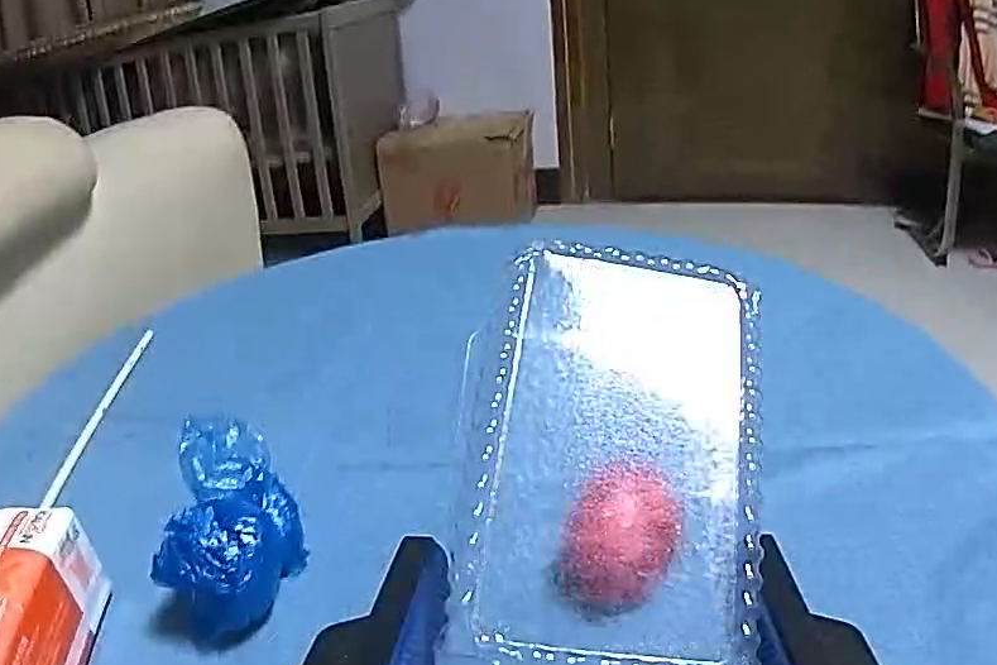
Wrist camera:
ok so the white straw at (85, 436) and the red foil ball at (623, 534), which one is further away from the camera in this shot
white straw
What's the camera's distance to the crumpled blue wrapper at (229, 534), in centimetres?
38.0
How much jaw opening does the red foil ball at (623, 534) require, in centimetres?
1.6
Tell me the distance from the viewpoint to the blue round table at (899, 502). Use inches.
18.0
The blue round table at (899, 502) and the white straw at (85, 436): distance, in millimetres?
626
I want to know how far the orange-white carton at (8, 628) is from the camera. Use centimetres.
28.8
